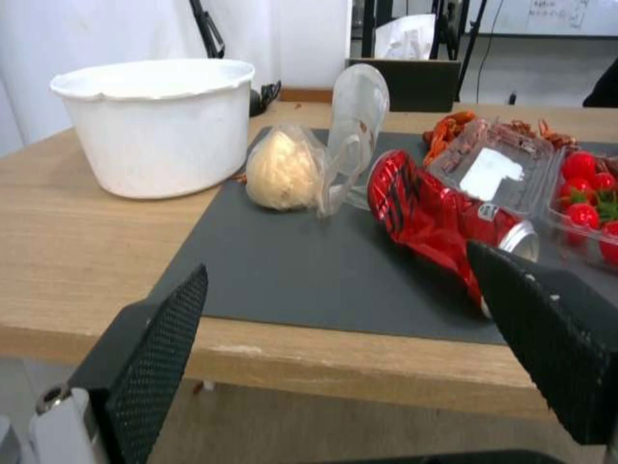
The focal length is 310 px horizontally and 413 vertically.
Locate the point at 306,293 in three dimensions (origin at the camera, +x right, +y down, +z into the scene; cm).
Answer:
(-0.1, 3.6, 25.4)

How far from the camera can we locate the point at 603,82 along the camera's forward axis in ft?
5.333

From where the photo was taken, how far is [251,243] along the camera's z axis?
1.000ft

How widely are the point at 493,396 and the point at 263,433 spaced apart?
3.168 ft

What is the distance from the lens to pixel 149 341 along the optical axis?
0.084 metres

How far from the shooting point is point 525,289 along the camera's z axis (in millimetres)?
83

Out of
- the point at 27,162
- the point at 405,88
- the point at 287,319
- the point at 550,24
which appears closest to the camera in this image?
the point at 287,319

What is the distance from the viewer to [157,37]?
750 millimetres

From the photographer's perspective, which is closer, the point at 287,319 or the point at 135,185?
the point at 287,319

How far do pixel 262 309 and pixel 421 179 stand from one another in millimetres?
156

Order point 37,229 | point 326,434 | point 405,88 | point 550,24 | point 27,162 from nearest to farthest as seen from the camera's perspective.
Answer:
point 37,229 < point 27,162 < point 405,88 < point 326,434 < point 550,24

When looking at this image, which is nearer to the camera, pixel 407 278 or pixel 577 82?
pixel 407 278

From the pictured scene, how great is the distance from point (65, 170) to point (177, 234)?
247 mm

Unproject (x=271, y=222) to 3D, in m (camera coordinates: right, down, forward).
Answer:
(-0.039, -0.010, 0.332)

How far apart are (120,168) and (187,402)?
926mm

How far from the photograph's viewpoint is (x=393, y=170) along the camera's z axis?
0.286 meters

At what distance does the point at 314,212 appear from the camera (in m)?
0.347

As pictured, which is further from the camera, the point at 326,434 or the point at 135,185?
the point at 326,434

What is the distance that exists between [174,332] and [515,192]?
1.197 feet

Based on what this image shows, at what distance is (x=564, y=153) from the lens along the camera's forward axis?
389mm

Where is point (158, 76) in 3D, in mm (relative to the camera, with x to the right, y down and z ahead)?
(-232, -184, 480)

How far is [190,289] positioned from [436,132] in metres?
0.439

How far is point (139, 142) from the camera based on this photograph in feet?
1.084
